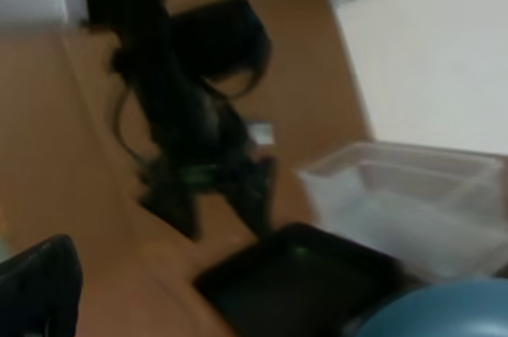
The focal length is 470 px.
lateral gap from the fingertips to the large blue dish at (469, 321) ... 6.0 in right
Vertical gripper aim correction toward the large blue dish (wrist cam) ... down
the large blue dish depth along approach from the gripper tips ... 9.5 in
